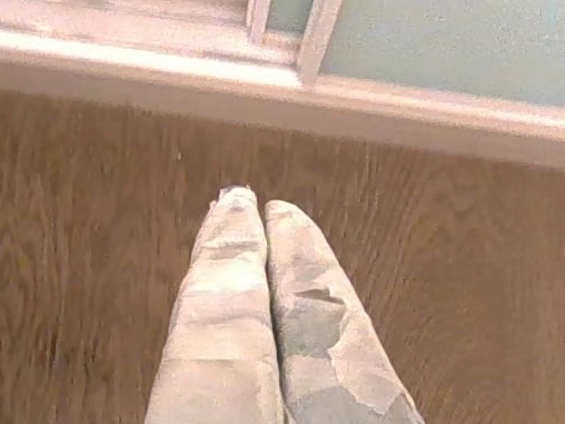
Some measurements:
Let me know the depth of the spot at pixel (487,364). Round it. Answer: The estimated depth of the spot at pixel (487,364) from the camera is 29 inches.
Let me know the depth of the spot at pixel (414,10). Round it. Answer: The estimated depth of the spot at pixel (414,10) from the camera is 25 inches.
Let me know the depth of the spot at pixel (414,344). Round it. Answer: The estimated depth of the spot at pixel (414,344) from the camera is 29 inches.
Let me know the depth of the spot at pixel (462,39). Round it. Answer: The estimated depth of the spot at pixel (462,39) from the camera is 26 inches.
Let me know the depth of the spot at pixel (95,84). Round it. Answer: The estimated depth of the spot at pixel (95,84) from the camera is 30 inches.
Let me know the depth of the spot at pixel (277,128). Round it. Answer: The estimated depth of the spot at pixel (277,128) from the camera is 32 inches.
